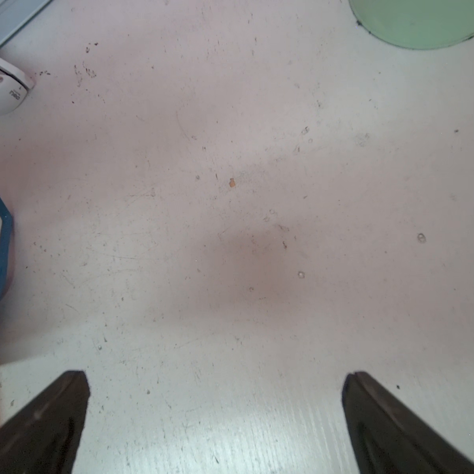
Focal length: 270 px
If the gripper was sweeping rightward in the camera view to line up with the pale green cup and stopped now, which describes its error, overshot or stopped short?
[A] overshot [B] stopped short

B

To remove the pale green cup from the shot by discarding one half, left or right, which half goes?
[A] left [B] right

B

